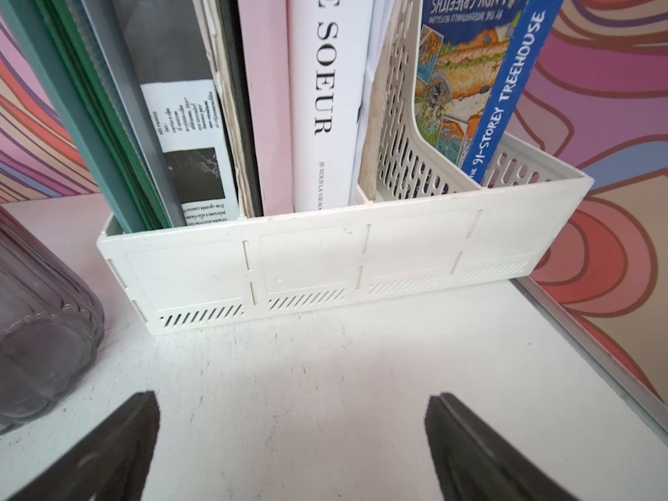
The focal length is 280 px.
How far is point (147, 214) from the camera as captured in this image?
15.6 cm

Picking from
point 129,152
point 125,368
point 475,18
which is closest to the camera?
point 129,152

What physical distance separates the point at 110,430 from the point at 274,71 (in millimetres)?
145

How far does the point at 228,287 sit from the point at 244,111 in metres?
0.109

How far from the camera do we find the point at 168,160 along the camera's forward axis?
0.159 metres

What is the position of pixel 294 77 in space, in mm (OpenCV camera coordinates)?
(-21, -83, 142)

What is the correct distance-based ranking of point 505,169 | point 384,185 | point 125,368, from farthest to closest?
1. point 384,185
2. point 505,169
3. point 125,368

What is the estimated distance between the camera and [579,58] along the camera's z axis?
0.875 ft

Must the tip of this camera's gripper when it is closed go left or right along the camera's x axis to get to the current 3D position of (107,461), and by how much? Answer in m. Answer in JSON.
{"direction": "left", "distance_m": 0.050}

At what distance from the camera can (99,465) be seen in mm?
67

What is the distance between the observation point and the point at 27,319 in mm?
134

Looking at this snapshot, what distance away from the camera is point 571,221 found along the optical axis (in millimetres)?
282

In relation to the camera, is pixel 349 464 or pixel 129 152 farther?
pixel 349 464

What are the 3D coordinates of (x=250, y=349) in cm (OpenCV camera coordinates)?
(-6.4, 6.9, 20.3)

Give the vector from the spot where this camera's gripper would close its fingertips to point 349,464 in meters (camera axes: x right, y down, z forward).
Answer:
(0.020, 0.062, 0.067)

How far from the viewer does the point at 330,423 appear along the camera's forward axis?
6.89 inches

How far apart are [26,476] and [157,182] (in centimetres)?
17.0

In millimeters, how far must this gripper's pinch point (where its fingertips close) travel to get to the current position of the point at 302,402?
97

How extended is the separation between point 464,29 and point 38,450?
40.0 centimetres

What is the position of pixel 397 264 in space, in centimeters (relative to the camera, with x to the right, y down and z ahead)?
(4.7, 1.0, 22.3)

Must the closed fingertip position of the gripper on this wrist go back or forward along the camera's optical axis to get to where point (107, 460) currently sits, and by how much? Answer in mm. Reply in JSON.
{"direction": "back", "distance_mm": 25}

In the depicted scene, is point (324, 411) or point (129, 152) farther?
point (324, 411)

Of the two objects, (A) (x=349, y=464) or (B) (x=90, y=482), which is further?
(A) (x=349, y=464)

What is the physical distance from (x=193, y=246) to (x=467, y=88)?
0.239m

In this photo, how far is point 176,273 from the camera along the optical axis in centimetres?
17.1

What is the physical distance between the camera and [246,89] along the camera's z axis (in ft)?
0.434

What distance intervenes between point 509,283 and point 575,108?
0.150 meters
